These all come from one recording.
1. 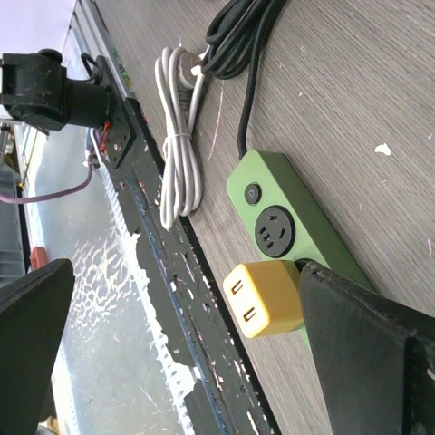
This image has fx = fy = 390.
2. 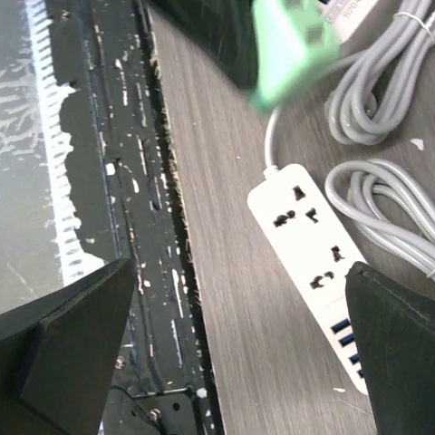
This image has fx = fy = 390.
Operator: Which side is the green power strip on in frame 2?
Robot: Right
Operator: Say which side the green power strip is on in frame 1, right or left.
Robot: Right
